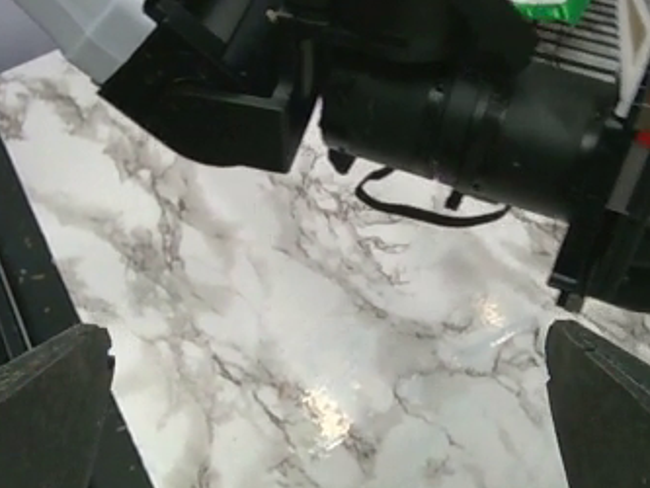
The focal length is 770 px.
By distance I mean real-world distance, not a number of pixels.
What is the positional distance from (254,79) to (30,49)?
0.572 metres

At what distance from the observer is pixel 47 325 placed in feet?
1.758

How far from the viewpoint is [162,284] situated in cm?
54.3

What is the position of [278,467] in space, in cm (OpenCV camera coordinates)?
(-2.6, 12.7, 44.0)

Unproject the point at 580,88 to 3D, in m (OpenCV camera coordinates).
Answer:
(0.093, -0.056, 0.273)

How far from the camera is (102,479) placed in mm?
453

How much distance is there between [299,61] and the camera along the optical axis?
286mm

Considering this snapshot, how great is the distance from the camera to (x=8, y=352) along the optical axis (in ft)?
1.702

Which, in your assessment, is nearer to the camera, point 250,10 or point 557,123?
point 557,123

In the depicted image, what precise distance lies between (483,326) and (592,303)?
71mm

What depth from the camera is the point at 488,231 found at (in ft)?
1.734

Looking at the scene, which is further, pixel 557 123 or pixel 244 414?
pixel 244 414

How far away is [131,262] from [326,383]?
182mm

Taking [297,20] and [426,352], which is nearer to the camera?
[297,20]

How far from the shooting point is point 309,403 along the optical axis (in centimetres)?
46.3

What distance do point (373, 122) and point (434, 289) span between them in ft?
0.767

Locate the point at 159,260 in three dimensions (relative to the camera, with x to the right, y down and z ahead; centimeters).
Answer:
(-11.9, 1.2, 55.7)

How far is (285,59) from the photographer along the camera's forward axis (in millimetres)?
289

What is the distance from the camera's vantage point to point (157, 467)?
17.79 inches

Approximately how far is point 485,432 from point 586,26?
1.279 feet

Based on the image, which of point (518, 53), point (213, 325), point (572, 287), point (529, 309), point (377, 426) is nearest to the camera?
point (518, 53)

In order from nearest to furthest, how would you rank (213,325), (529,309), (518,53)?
1. (518,53)
2. (529,309)
3. (213,325)

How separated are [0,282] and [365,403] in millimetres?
290
